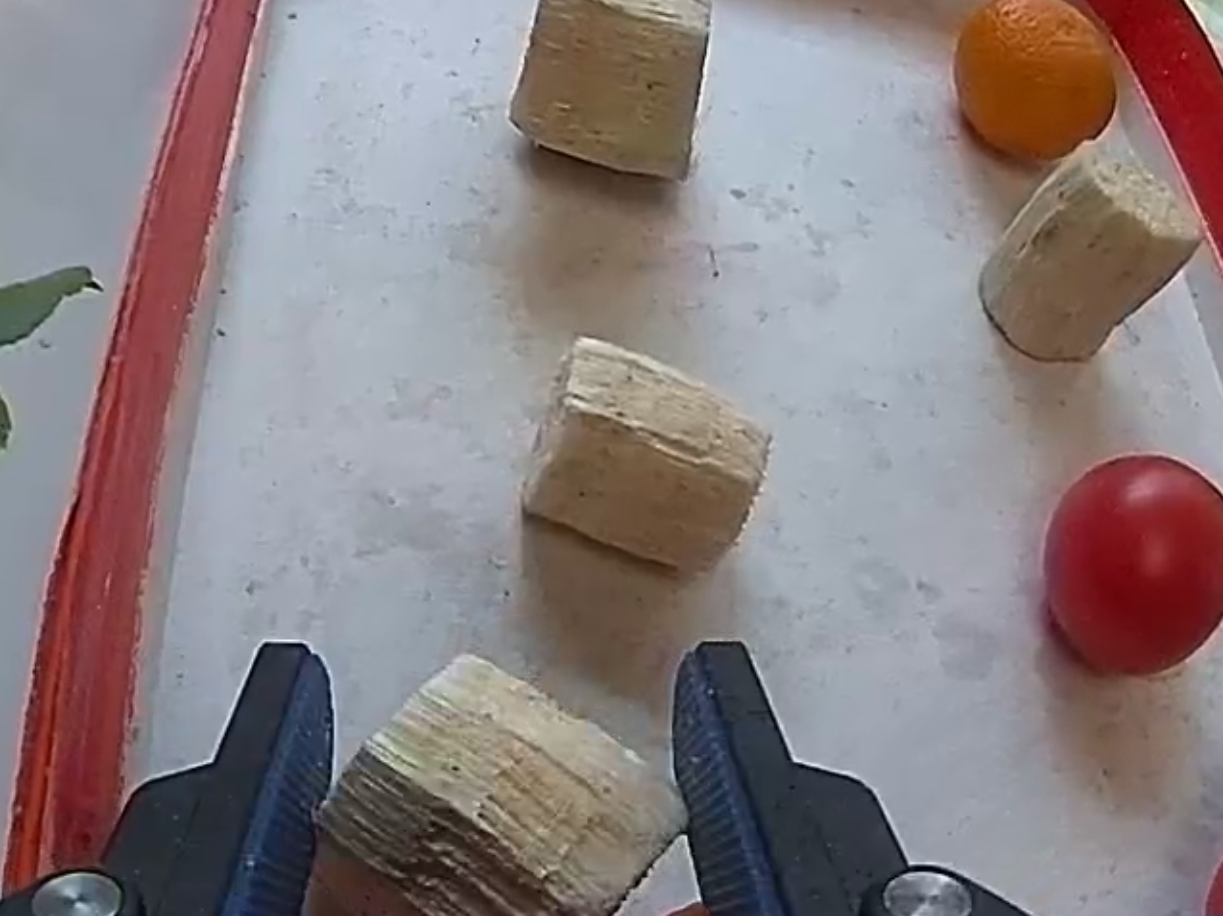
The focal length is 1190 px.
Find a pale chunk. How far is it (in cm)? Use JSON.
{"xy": [647, 458], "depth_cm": 14.2}
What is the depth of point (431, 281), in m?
0.18
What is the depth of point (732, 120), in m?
0.21
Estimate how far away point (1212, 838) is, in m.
0.15
